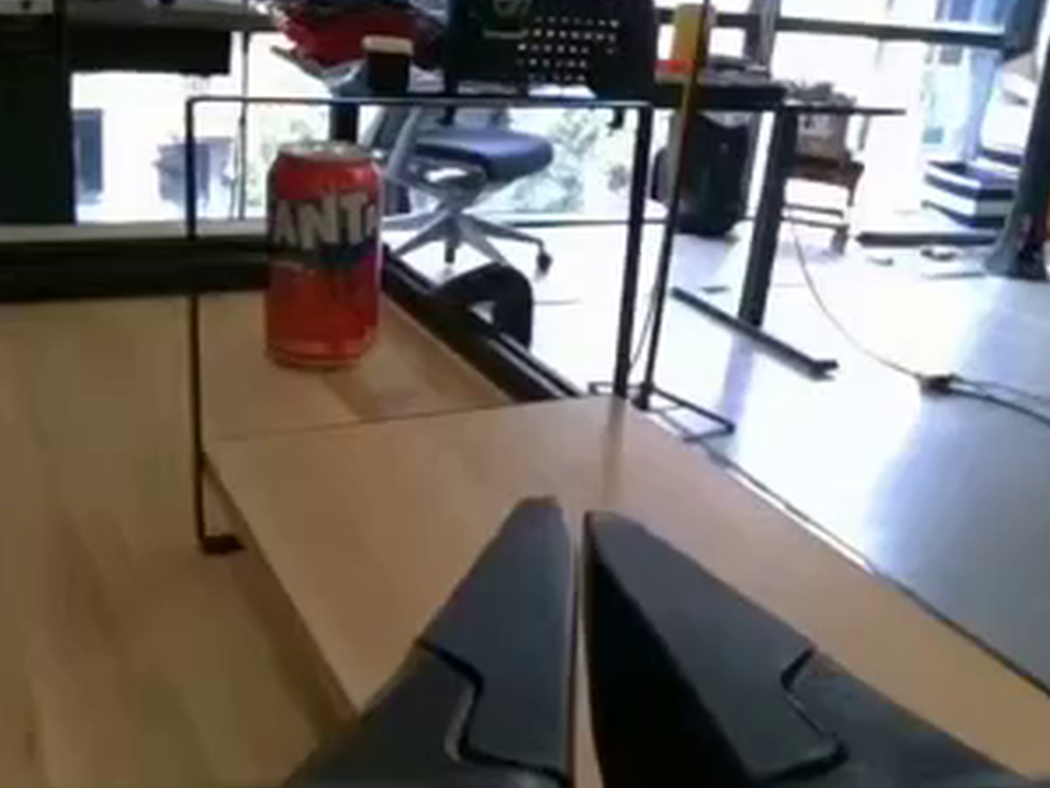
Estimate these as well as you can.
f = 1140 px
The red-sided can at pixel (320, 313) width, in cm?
6.0 cm

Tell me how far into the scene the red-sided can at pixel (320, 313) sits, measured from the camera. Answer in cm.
63.7 cm

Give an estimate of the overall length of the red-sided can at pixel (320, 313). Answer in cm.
12.4 cm

